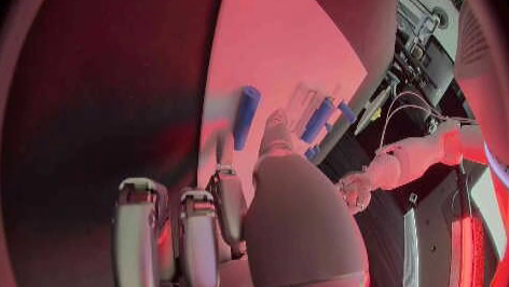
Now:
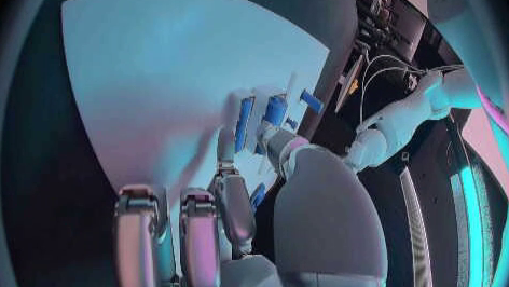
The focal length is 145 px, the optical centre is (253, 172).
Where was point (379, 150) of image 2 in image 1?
[393, 175]
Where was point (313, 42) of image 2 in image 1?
[358, 63]
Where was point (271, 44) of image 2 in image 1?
[334, 55]
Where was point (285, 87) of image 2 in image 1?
[332, 93]
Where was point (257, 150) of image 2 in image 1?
[303, 136]
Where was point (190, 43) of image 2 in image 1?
[295, 30]
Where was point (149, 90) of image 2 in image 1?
[262, 48]
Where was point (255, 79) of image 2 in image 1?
[317, 77]
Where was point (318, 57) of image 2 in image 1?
[358, 77]
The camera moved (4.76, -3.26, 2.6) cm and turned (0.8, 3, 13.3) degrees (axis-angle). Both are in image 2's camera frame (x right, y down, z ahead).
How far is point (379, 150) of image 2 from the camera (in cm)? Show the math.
In image 1: (393, 175)
Lens distortion: too large to triangulate
Estimated depth: about 31.2 cm
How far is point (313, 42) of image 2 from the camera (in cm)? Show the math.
In image 1: (358, 63)
Lens distortion: too large to triangulate
Estimated depth: about 19.1 cm
